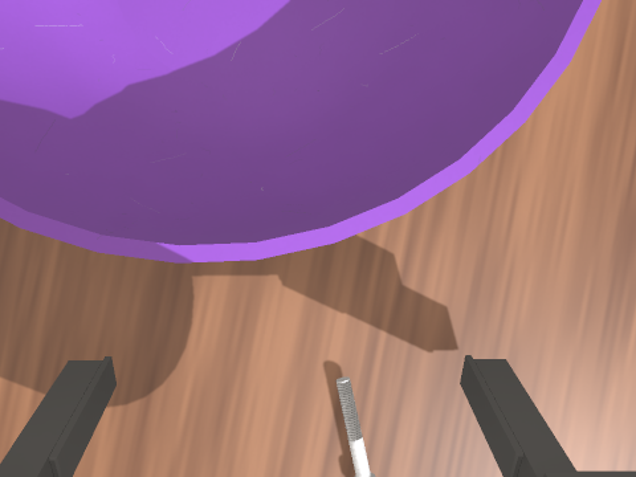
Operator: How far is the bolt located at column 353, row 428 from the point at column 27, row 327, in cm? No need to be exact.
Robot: Roughly 9 cm in a straight line.
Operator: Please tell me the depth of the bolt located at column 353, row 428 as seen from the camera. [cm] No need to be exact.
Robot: Roughly 13 cm from the viewpoint.
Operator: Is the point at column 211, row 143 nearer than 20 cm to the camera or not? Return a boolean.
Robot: True
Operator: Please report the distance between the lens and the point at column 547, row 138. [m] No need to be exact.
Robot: I'd say 0.14 m.
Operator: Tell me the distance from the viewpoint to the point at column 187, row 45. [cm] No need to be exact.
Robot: The camera is 13 cm from the point at column 187, row 45.
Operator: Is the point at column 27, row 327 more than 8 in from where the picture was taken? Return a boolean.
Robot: False
